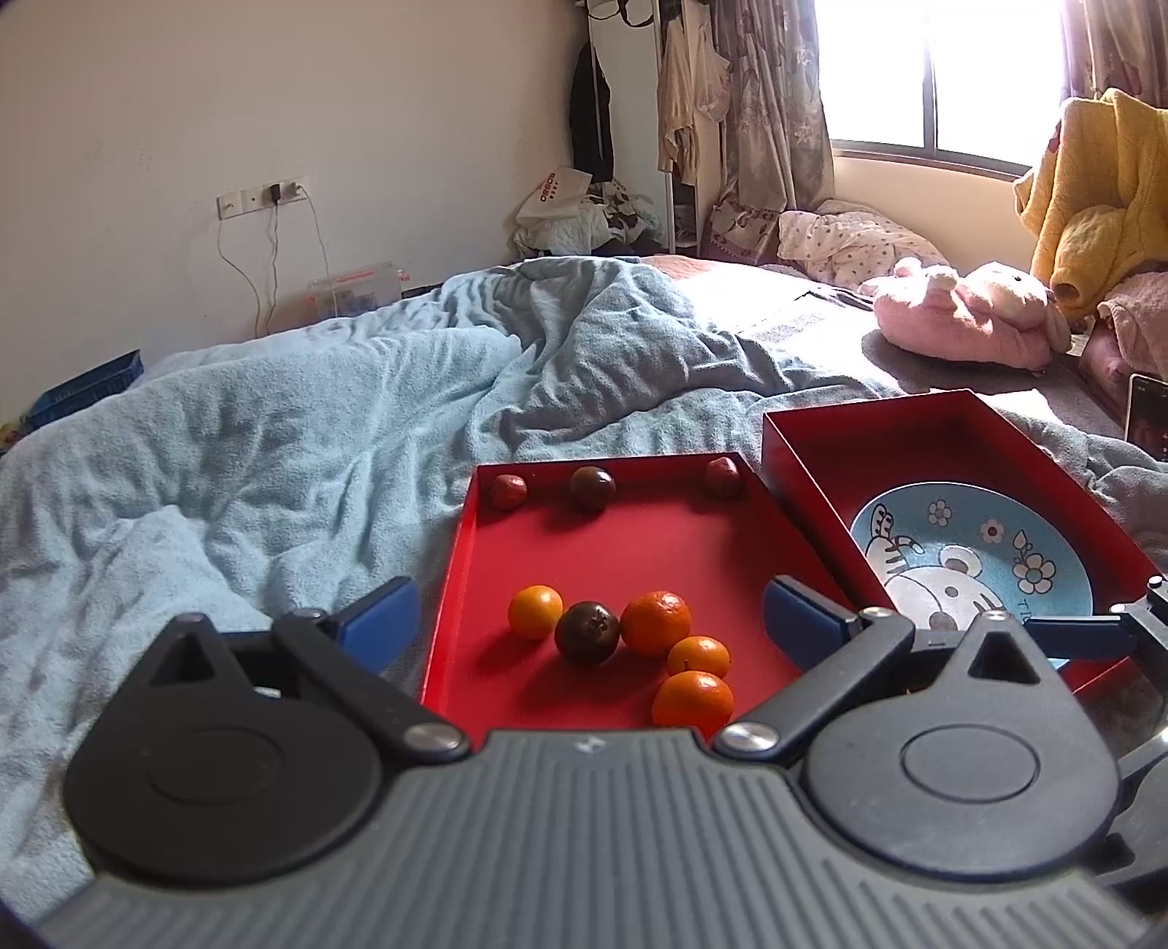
Pushing the pink plush toy from its right side in the image, would it travel toward the edge or the middle of the photo?
The middle
If the image were rotated 180 degrees, which side of the dark round fruit located at <585, 631> would the pink plush toy be on, left or right?
Left
If both were the same real size, which would look bigger in the photo: the dark round fruit located at <585, 631> or the pink plush toy?
The dark round fruit
To centre the shallow red box located at <829, 459> in view, should the wrist camera pan left or right?
Right
Which direction, left or right, would you tug the shallow red box located at <829, 459> to get it farther from the middle of the image?
Right
Suppose the photo is turned upside down. Does the dark round fruit located at <585, 631> end up nearer the bottom than the pink plush toy?
No
